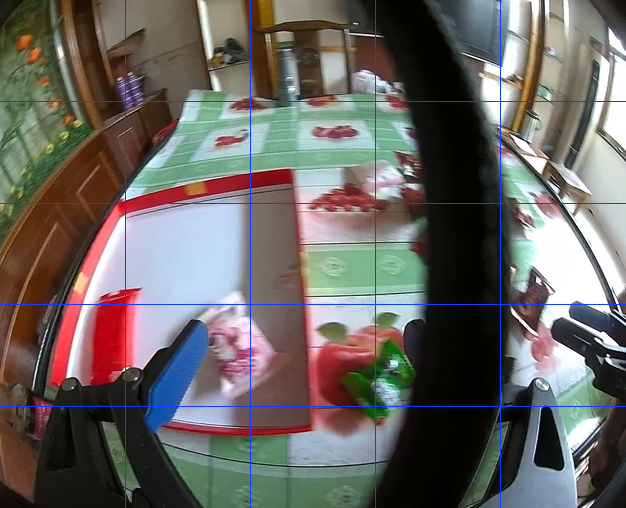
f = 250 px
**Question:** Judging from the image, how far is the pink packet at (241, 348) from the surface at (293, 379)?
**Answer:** approx 4.5 centimetres

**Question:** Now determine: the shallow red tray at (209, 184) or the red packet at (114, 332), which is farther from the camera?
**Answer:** The shallow red tray lies farther out.

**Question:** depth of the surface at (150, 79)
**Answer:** 109.8 centimetres from the camera.

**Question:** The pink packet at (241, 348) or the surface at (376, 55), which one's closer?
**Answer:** I'd say the pink packet at (241, 348).

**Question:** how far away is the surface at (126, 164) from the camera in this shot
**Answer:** It's 105.9 centimetres away.

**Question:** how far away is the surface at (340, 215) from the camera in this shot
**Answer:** Depth: 27.7 centimetres.

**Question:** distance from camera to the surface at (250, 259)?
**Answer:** It's 23.4 centimetres away.

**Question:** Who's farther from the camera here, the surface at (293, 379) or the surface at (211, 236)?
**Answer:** The surface at (211, 236), I'd say.

